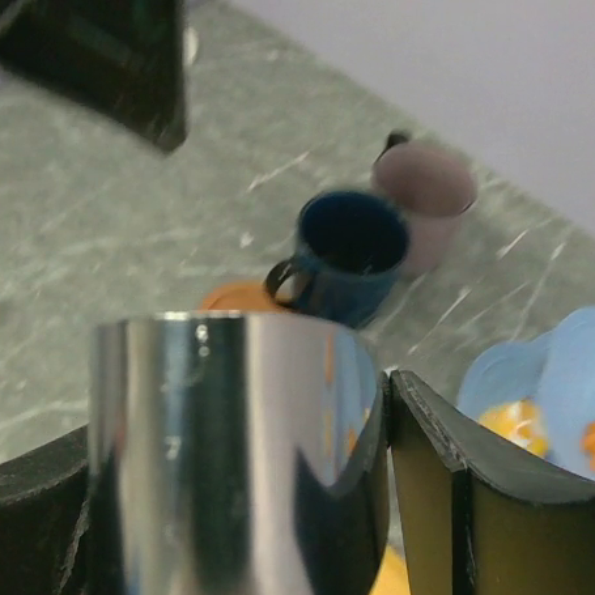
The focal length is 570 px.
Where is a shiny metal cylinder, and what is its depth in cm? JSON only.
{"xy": [239, 476], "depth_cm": 8.4}
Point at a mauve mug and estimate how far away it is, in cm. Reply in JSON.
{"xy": [420, 177], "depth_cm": 51.7}
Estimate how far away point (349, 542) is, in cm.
9.4
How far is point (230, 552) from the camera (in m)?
0.082
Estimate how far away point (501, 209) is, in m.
0.592
